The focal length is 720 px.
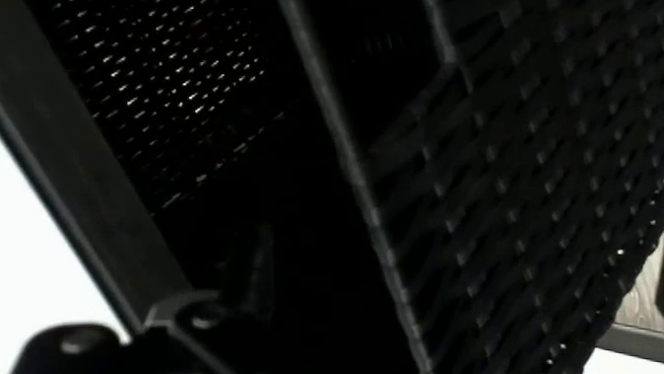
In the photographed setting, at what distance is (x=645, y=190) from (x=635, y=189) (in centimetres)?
1.0

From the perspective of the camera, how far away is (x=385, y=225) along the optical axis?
155mm

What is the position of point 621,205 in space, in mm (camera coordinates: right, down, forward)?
(99, 6, 248)

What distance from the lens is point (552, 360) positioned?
22.1 cm

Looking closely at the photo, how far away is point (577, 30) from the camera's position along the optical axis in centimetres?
21.4

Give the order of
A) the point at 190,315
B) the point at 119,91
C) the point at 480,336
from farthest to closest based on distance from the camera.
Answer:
the point at 119,91 > the point at 480,336 > the point at 190,315

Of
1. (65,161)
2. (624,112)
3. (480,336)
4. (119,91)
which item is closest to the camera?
(65,161)

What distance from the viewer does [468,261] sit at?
0.18 metres

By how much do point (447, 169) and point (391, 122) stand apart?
24 mm

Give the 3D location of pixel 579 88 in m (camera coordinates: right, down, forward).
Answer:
(0.075, -0.030, 0.217)

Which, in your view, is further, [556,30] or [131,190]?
[556,30]

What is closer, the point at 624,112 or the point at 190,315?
the point at 190,315

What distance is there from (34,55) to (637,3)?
0.19m

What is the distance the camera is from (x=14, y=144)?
0.15 m

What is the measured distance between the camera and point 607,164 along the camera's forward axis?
0.778 feet

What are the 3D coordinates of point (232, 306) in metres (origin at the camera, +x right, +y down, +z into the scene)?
(-0.017, 0.020, 0.123)

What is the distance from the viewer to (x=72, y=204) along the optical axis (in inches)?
6.08

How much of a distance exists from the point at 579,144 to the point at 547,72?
0.100ft

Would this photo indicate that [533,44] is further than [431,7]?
Yes

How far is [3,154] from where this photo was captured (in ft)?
0.48

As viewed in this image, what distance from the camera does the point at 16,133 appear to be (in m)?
0.15

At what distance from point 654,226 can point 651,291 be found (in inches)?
67.87

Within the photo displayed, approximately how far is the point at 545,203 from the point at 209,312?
12.4cm
